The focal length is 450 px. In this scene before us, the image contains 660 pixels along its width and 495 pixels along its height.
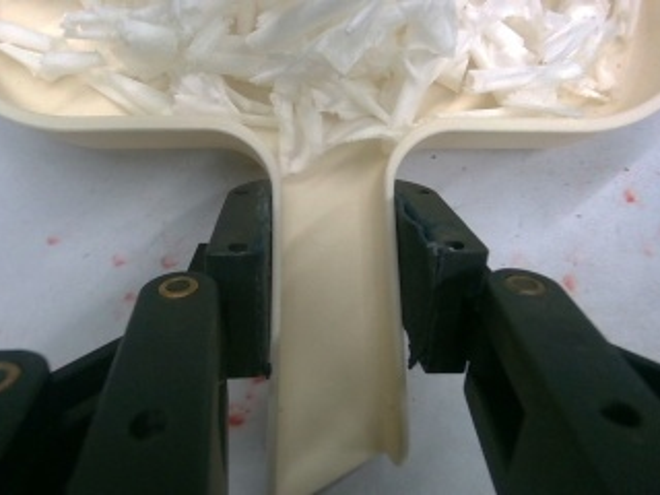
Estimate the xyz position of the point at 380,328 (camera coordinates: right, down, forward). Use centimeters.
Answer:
(1.1, 1.7, 9.7)

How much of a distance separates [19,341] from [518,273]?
0.114 meters

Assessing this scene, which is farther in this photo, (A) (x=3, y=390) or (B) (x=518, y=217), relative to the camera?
(B) (x=518, y=217)

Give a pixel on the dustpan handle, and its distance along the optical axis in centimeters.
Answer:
(337, 341), 9.6 centimeters

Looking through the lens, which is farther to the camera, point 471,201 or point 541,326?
point 471,201

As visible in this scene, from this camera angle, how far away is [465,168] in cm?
12.0

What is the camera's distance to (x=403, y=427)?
0.094 metres

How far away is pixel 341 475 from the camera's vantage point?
9.4 centimetres

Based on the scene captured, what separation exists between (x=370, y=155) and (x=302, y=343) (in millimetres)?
44

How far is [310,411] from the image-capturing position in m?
0.094

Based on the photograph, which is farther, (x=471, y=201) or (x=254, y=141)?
(x=471, y=201)

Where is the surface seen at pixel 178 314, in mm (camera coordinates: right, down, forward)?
(-22, 10, 63)

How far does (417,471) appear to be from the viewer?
11.2cm

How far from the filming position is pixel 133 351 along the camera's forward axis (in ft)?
0.184

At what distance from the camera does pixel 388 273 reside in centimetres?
9.5

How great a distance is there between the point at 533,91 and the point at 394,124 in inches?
1.36

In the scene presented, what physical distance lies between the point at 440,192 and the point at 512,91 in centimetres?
2.8

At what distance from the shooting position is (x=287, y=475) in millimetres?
92
